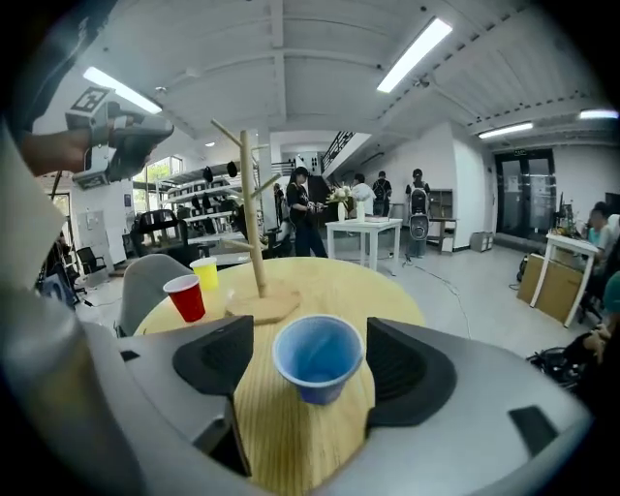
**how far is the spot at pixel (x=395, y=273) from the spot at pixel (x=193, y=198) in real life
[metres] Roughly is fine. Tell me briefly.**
Around 3.4 m, point to point.

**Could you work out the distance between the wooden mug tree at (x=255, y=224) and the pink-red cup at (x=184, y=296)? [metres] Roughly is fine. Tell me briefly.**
Close to 0.2 m.

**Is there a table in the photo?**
Yes, there is a table in view.

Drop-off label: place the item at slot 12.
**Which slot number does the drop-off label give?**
The label gives slot 12.

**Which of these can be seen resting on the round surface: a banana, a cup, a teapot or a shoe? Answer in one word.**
Cup

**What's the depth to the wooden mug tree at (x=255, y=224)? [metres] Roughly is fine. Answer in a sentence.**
It's about 0.3 m away.

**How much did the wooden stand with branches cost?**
Can't tell from the photo.

